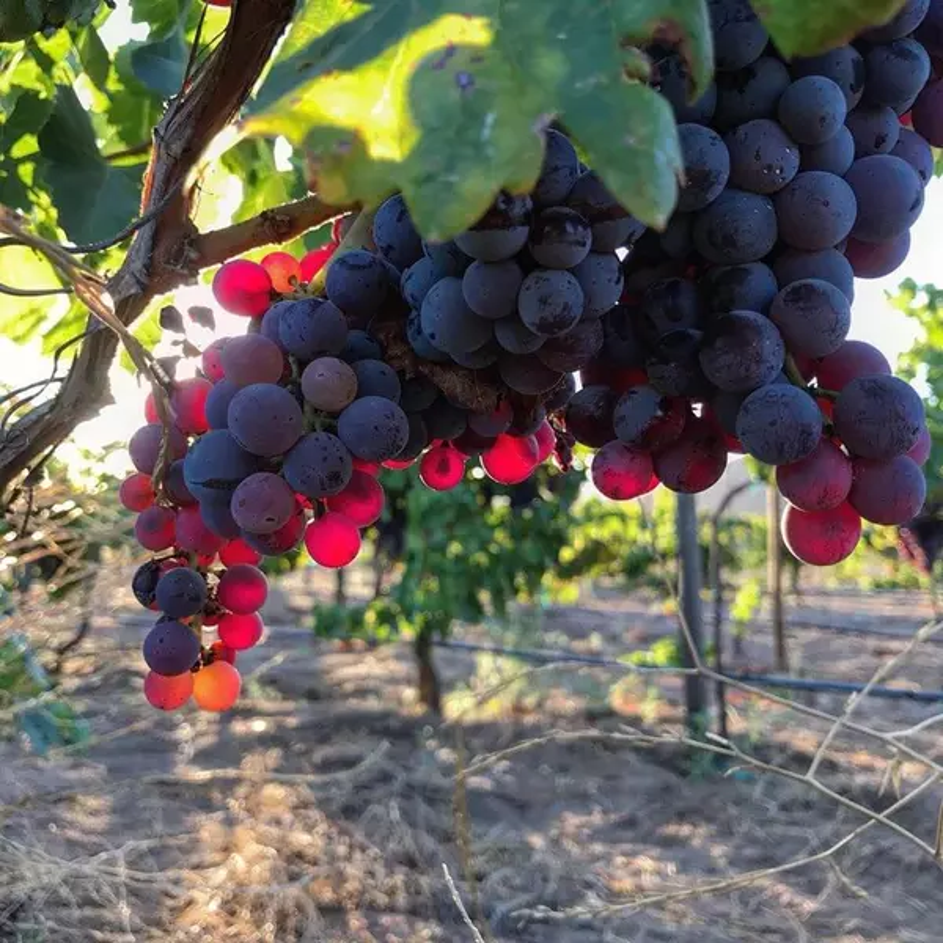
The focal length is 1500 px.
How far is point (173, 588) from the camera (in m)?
0.367
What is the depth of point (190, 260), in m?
0.393
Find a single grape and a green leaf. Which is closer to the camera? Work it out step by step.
Single grape: pixel (742, 351), depth ≈ 30.9 cm
Green leaf: pixel (84, 175), depth ≈ 60.1 cm
Comparison: 30.9 < 60.1
Answer: single grape
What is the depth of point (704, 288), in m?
0.322
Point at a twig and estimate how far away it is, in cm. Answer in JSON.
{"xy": [461, 906], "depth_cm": 55.1}
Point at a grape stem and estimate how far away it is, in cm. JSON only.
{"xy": [346, 245], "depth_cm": 34.8}
